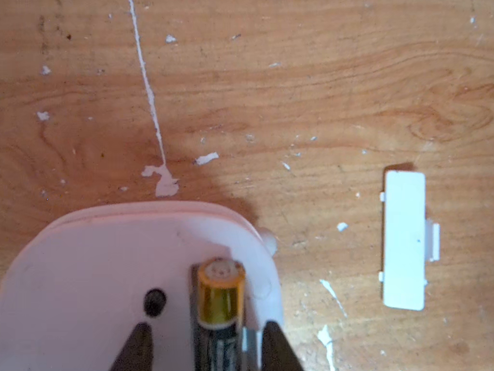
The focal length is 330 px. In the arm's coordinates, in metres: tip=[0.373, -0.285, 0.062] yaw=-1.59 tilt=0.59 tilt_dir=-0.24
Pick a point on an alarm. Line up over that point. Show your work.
Alarm: pixel (89, 303)
Where the gripper would land: (206, 340)
Gap right in the picture ~ -0.034 m
Gap up in the picture ~ 0.010 m
Picture right, in the arm's axes = (cos(yaw), sin(yaw)) = (cos(-1.59), sin(-1.59)) = (-0.019, -1.000)
Picture up, in the arm's axes = (-sin(yaw), cos(yaw)) = (1.000, -0.019)
Move = gap right * picture right + gap up * picture up = -0.034 * (-0.019, -1.000) + 0.010 * (1.000, -0.019) = (0.011, 0.034) m
Target = tip + move = (0.373, -0.285) + (0.011, 0.034) = (0.384, -0.251) m
Length of the move = sqrt(0.011**2 + 0.034**2) = 0.036 m
Lined up already (within 0.02 m)? 0.036 >= 0.02, so no
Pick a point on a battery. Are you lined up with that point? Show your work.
Battery: pixel (219, 328)
Where the gripper would land: (206, 340)
Gap right in the picture ~ 0.002 m
Gap up in the picture ~ 0.007 m
Picture right, in the arm's axes = (cos(yaw), sin(yaw)) = (cos(-1.59), sin(-1.59)) = (-0.019, -1.000)
Picture up, in the arm's axes = (-sin(yaw), cos(yaw)) = (1.000, -0.019)
Move = gap right * picture right + gap up * picture up = 0.002 * (-0.019, -1.000) + 0.007 * (1.000, -0.019) = (0.007, -0.002) m
Target = tip + move = (0.373, -0.285) + (0.007, -0.002) = (0.380, -0.287) m
Length of the move = sqrt(0.007**2 + (-0.002)**2) = 0.007 m
Lined up (within 0.02 m)? 0.007 < 0.02, so yes
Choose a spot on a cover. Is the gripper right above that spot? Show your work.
Cover: pixel (404, 240)
Where the gripper would land: (206, 340)
Gap right in the picture ~ 0.095 m
Gap up in the picture ~ 0.021 m
Picture right, in the arm's axes = (cos(yaw), sin(yaw)) = (cos(-1.59), sin(-1.59)) = (-0.019, -1.000)
Picture up, in the arm's axes = (-sin(yaw), cos(yaw)) = (1.000, -0.019)
Move = gap right * picture right + gap up * picture up = 0.095 * (-0.019, -1.000) + 0.021 * (1.000, -0.019) = (0.019, -0.095) m
Target = tip + move = (0.373, -0.285) + (0.019, -0.095) = (0.392, -0.380) m
Length of the move = sqrt(0.019**2 + (-0.095)**2) = 0.097 m
Lined up (within 0.02 m)? 0.097 >= 0.02, so no
